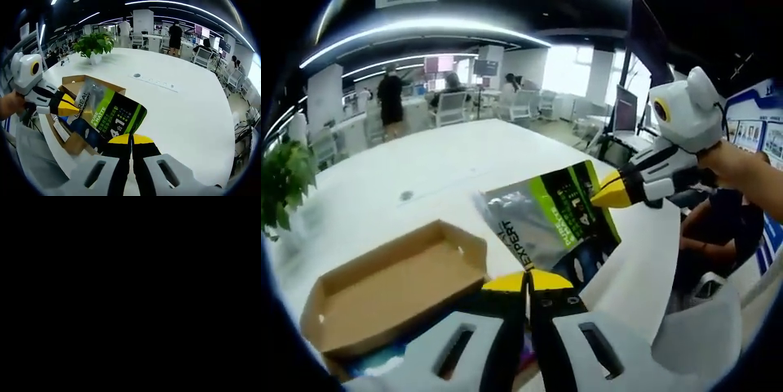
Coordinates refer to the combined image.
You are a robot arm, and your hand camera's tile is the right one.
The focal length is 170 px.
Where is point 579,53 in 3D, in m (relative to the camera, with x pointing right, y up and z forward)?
(1.504, 4.153, 3.653)

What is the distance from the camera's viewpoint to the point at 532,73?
4.854 meters

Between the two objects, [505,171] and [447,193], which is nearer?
[447,193]

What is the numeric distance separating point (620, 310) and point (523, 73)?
659.3 cm

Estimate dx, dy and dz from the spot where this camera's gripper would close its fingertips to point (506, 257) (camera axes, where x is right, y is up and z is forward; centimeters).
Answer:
(-3.6, -5.8, 15.9)

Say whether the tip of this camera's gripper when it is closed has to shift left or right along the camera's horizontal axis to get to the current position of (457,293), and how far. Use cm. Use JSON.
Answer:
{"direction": "left", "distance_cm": 6.8}

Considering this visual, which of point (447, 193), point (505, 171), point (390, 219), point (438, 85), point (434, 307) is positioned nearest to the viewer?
point (434, 307)

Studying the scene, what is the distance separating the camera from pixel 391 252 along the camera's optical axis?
206mm

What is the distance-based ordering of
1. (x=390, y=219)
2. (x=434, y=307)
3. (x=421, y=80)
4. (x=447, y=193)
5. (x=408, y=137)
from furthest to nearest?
(x=421, y=80) > (x=408, y=137) > (x=447, y=193) > (x=390, y=219) > (x=434, y=307)

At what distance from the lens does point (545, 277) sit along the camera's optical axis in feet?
0.306

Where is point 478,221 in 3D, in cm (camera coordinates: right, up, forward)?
(-10.3, -5.6, 34.1)

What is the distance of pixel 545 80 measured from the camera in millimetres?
4714

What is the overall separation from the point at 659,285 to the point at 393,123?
9.902ft

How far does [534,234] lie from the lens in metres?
0.137

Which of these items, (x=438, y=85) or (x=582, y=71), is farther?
(x=582, y=71)

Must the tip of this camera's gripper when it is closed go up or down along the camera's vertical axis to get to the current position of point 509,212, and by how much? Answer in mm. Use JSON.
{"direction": "up", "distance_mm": 37}

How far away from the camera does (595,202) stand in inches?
7.48

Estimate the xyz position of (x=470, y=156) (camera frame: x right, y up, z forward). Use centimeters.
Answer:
(-20.7, 13.6, 57.9)

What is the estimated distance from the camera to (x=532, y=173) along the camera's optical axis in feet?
1.724

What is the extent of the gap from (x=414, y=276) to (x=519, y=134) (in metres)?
0.780

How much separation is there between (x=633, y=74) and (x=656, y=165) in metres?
4.849

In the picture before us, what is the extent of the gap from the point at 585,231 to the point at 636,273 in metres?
0.212

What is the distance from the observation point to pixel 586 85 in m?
3.993

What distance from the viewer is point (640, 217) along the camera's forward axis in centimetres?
41.1

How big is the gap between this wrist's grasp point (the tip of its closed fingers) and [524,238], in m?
0.018

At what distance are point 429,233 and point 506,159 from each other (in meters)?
0.388

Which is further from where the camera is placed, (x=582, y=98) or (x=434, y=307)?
(x=582, y=98)
